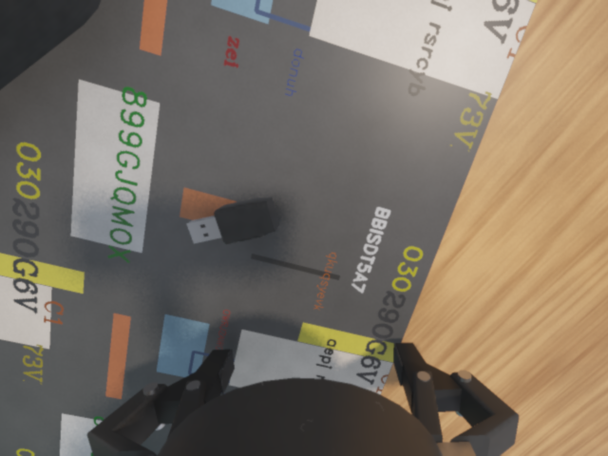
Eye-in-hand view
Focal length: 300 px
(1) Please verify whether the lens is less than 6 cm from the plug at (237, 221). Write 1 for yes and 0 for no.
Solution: 0
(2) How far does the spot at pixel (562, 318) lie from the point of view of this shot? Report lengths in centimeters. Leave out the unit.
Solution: 12.7
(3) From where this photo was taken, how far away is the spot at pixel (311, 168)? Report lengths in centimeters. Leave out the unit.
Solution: 11.6
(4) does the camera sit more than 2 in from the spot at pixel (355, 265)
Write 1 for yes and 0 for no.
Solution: 1
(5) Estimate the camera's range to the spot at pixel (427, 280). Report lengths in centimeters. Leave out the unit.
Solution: 12.8
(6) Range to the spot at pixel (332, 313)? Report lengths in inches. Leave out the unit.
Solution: 5.2
